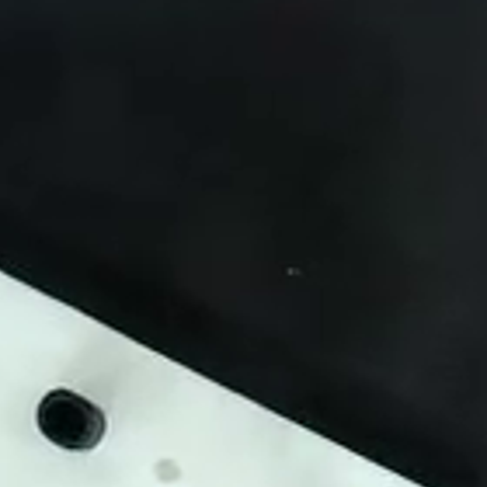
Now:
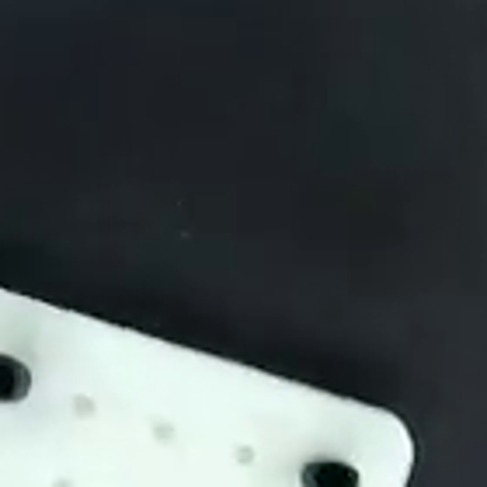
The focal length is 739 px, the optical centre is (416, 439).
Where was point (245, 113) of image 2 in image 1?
[392, 161]
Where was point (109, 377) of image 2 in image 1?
[199, 442]
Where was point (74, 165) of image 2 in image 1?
[189, 188]
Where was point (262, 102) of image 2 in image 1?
[412, 153]
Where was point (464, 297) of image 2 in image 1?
out of view
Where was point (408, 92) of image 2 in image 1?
out of view
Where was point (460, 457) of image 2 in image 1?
out of view
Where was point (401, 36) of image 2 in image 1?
out of view
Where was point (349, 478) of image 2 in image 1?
out of view
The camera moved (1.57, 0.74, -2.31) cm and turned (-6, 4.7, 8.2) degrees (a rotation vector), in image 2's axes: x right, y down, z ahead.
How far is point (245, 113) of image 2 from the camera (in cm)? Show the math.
Same point in image 1: (392, 161)
Lens distortion: too large to triangulate
Depth ≈ 17.3 cm
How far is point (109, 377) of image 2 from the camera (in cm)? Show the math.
Same point in image 1: (199, 442)
Lens distortion: too large to triangulate
Depth ≈ 15.8 cm
